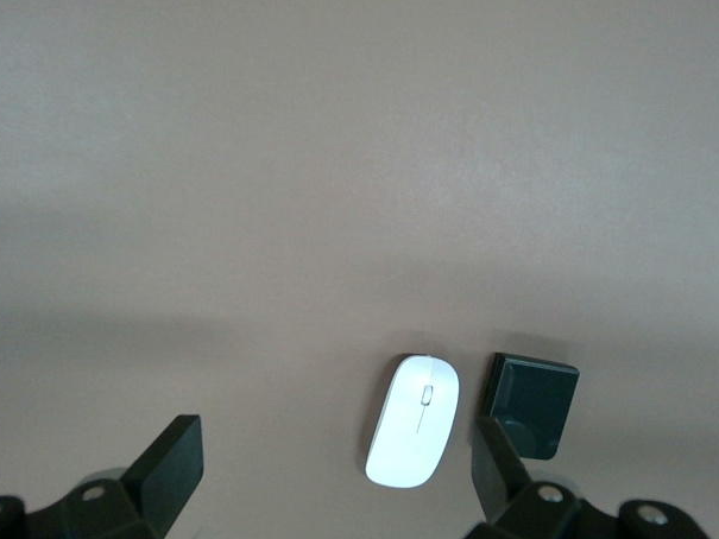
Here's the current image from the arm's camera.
The surface at (206,73) — depth? (Unit: centimetres) Return JSON.
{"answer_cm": 31.2}

How far into the scene is the surface at (232,496), counting from the camera? (Unit: centimetres) Return JSON.
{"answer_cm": 36.0}

What's the distance to the surface at (1,455) from the camera position? (Unit: centimetres) Return JSON.
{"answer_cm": 32.7}

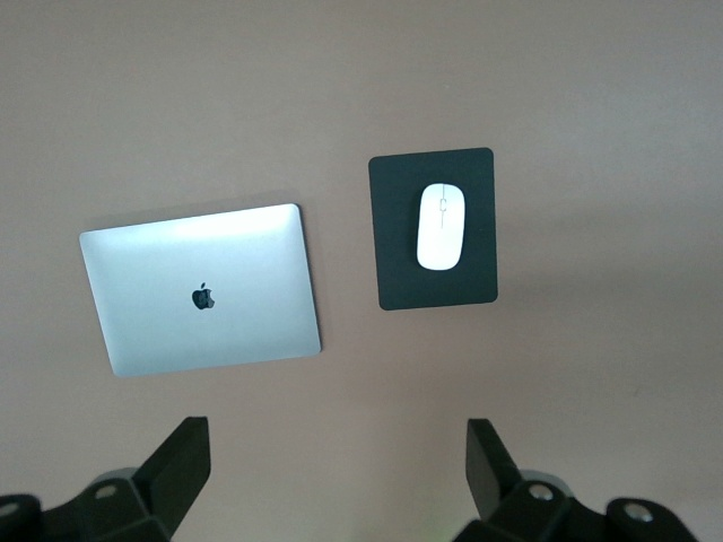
The surface at (247,112) — depth? (Unit: centimetres) Return JSON.
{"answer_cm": 56.8}

How far into the scene is the surface at (381,372), counting from the camera? (Unit: centimetres) Return JSON.
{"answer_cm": 63.3}

What's the distance to the surface at (340,136) from the camera position? (Unit: centimetres) Return JSON.
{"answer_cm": 57.2}

